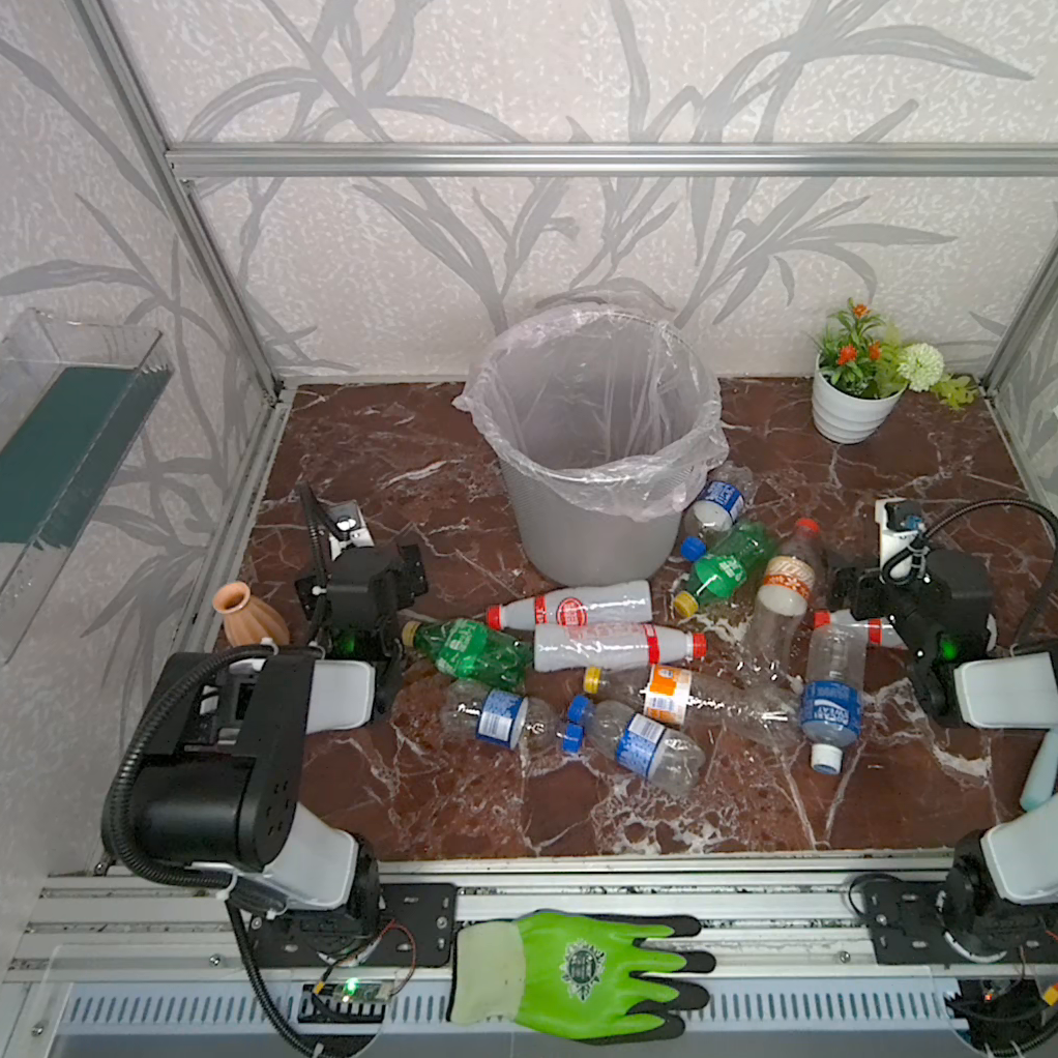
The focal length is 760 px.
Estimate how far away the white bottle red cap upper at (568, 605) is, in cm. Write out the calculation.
Endpoints: (485, 610), (652, 600)
True size: about 20.6 cm
Size in pixels = sqrt((652 - 485)^2 + (610 - 600)^2) = 167 px
Depth = focal length * true size / size in pixels = 760 * 20.6 / 167 = 93.7 cm
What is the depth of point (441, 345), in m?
1.223
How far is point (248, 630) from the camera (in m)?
0.860
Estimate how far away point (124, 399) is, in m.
0.713
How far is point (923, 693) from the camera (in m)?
0.730
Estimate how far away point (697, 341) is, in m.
1.214
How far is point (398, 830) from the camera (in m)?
0.812
